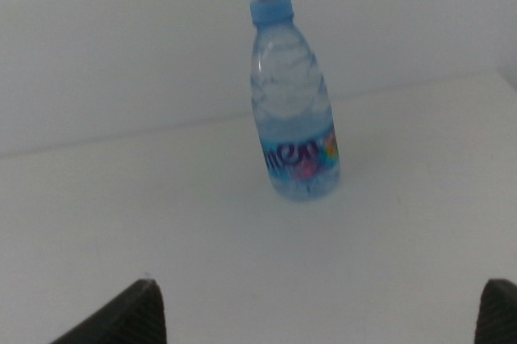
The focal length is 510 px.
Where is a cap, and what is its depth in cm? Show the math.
Pixel: (272, 7)
Edge pixels: (252, 12), (291, 4)
Span in pixels = sqrt((291 - 252)^2 + (12 - 4)^2) = 40 px
Real span: about 3.0 cm
Distance from the camera = focal length * real span / span in pixels = 510 * 3.0 / 40 = 38.2 cm
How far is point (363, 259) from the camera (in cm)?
38.3
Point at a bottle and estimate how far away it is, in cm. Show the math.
Pixel: (291, 106)
Edge pixels: (252, 105), (325, 88)
Span in pixels = sqrt((325 - 252)^2 + (105 - 88)^2) = 75 px
Real span: about 6.2 cm
Distance from the camera = focal length * real span / span in pixels = 510 * 6.2 / 75 = 42.2 cm
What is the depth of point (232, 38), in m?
0.607
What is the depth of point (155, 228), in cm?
46.5
